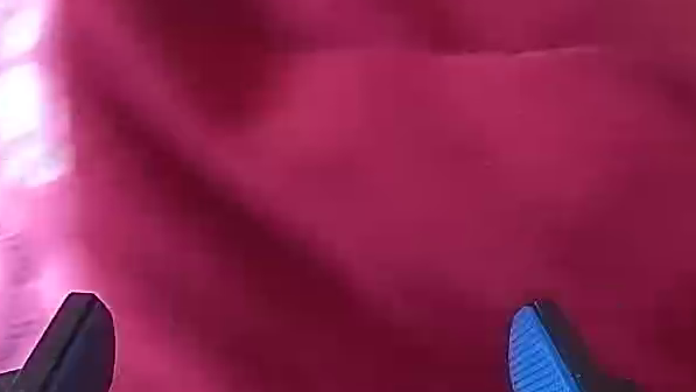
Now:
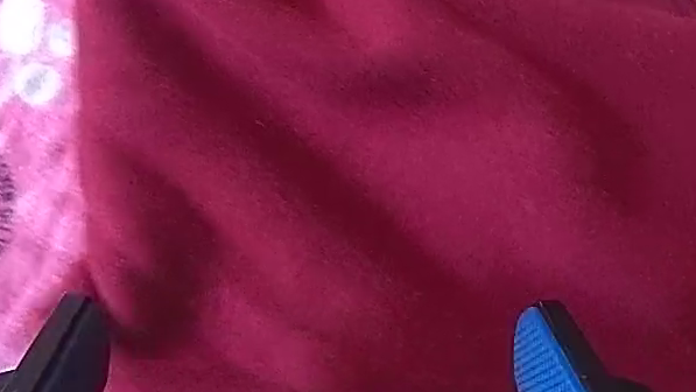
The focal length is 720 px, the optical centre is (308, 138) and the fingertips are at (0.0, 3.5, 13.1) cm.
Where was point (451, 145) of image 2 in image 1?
[439, 201]
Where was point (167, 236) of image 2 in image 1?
[190, 305]
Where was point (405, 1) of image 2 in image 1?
[385, 66]
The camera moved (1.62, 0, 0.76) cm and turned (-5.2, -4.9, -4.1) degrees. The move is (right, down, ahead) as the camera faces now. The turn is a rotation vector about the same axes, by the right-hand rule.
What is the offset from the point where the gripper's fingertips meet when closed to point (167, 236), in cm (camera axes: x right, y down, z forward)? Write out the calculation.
Same point in image 1: (190, 305)
Lens distortion: small
Without the rotation = (190, 305) rotated by (5.2, 4.9, 4.1) degrees = (245, 230)
Parallax in x = 245 - 167 = 78 px
Pixels from centre = 245 - 308 = -63 px
Depth = (focal length * move right - pixels from centre * move ahead) / parallax = (720 * 1.62 - (-63) * 0.76) / 78 = (1166.4 - (-47.88)) / 78 = 1214.28 / 78 = 15.6 cm
Right of the camera = (x - centre x) * depth / focal length = (167 - 308) * 15.6 / 720 = -3.1 cm
Down from the camera = (y - centre y) * depth / focal length = (236 - 138) * 15.6 / 720 = 2.1 cm
Offset = (right, down, depth) - fingertips = (-3.1, 2.1, 15.6) - (0.0, 3.5, 13.1) = (-3.1, -1.4, 2.5) cm
Would closing now pinch that exact spot? no
